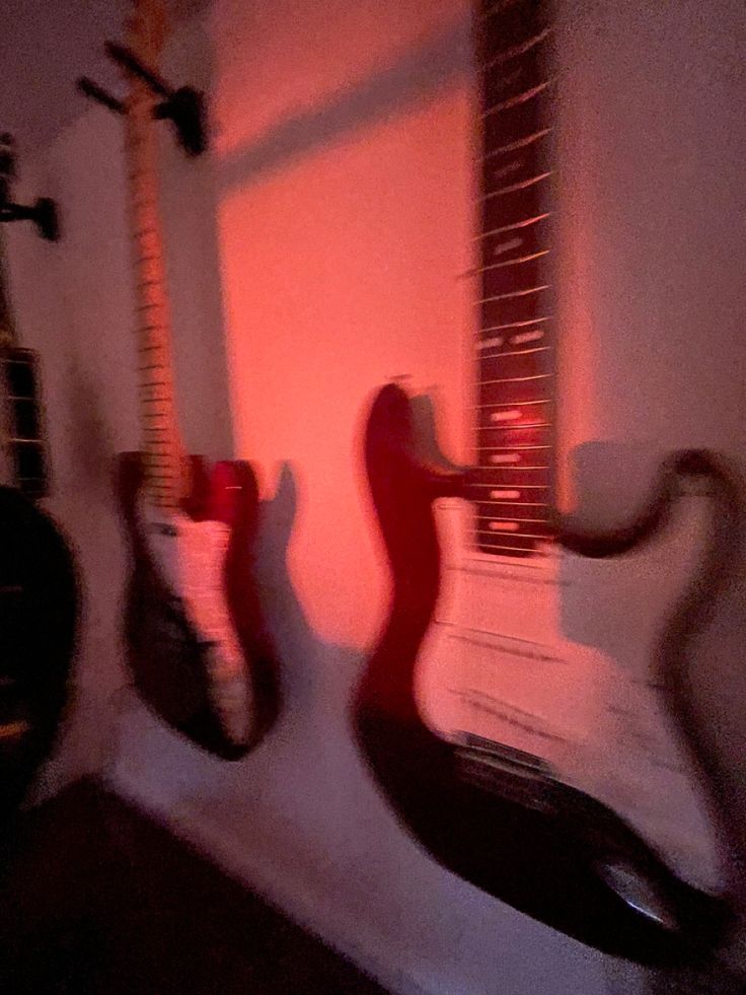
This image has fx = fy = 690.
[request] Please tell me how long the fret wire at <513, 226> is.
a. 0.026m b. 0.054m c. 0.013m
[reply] b
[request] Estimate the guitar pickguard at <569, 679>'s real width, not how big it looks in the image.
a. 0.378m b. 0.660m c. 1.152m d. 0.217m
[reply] d
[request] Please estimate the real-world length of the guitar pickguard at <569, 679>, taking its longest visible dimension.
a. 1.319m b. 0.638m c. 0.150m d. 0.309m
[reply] d
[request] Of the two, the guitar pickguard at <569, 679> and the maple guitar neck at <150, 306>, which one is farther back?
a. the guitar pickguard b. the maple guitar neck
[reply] b
